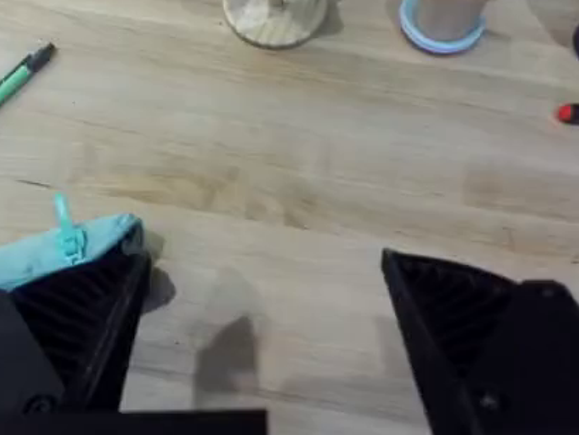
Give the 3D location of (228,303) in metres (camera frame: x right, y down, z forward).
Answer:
(-0.049, 0.069, 0.409)

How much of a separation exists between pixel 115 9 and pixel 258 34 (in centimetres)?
14.4

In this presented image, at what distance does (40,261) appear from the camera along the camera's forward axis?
1.105ft

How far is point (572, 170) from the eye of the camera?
47.0cm

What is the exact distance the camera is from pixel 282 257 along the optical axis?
1.394 feet

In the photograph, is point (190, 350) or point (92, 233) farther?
point (190, 350)

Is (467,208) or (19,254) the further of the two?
(467,208)

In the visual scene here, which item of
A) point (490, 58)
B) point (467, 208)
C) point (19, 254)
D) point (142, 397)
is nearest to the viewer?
point (19, 254)

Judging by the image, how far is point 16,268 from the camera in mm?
332

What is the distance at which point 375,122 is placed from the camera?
473 millimetres

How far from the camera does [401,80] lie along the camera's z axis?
0.490 metres

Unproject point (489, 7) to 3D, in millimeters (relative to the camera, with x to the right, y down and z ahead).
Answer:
(197, -208, 526)

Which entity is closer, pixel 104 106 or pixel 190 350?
pixel 190 350

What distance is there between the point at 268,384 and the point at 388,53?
0.323 metres

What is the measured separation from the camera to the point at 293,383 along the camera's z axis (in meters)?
0.393

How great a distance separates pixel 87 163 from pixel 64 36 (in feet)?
0.457

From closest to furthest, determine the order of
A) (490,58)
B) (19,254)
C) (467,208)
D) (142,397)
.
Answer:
1. (19,254)
2. (142,397)
3. (467,208)
4. (490,58)

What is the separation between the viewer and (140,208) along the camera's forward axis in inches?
16.94

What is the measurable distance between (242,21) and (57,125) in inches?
7.76

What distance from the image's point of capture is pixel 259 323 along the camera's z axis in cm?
40.6

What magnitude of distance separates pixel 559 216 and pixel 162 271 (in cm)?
33.8

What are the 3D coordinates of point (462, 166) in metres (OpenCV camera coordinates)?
(0.151, -0.045, 0.464)

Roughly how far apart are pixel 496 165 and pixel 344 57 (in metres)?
0.169
